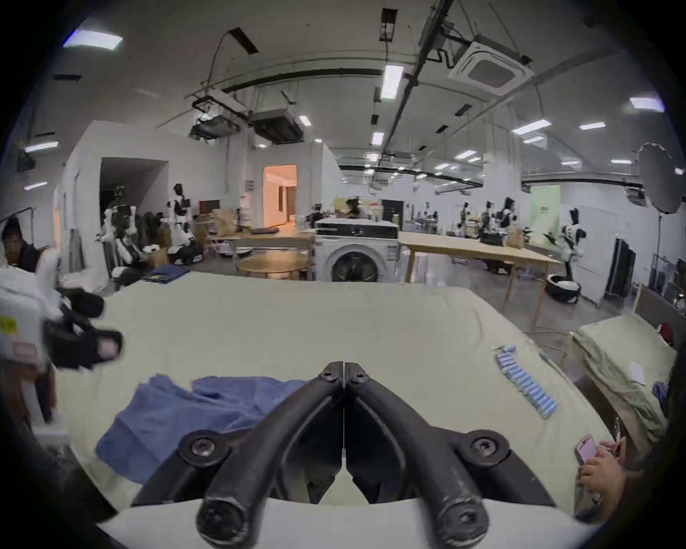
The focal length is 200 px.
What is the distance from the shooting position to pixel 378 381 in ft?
1.373

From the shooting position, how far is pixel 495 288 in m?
2.592

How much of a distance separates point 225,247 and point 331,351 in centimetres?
393.7

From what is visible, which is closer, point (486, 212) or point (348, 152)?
point (486, 212)

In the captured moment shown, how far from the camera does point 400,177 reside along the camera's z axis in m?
7.347

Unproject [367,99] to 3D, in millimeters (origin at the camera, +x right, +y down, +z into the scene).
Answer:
(898, -6297, 5512)

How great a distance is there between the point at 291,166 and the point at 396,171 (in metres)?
4.131

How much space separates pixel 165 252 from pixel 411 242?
356.0cm

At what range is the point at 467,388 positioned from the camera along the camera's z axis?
370 millimetres

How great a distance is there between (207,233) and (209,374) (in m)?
4.615

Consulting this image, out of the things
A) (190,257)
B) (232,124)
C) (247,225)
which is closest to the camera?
(247,225)

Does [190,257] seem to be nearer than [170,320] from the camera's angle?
No

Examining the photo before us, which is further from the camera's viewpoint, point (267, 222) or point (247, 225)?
point (267, 222)

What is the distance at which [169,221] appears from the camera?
108.04 inches

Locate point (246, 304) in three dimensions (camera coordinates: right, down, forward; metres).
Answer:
(-0.385, 0.120, 0.751)

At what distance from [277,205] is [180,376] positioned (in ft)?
23.463

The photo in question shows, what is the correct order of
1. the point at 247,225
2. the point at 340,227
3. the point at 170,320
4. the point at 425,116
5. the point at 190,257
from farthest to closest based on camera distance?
the point at 425,116, the point at 190,257, the point at 247,225, the point at 340,227, the point at 170,320

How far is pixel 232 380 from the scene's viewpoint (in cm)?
36.6

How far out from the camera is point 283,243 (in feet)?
5.053

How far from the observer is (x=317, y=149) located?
550.0 cm

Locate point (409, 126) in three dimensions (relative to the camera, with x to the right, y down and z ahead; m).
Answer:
(2.945, -6.547, 7.109)

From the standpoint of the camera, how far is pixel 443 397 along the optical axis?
359 millimetres

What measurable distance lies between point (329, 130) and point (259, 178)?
13.816ft
